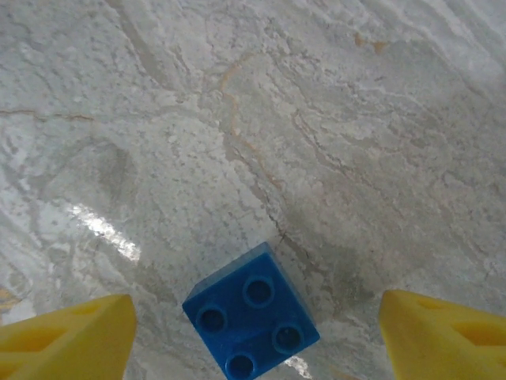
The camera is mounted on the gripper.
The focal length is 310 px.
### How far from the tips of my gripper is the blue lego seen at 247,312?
0.2 inches

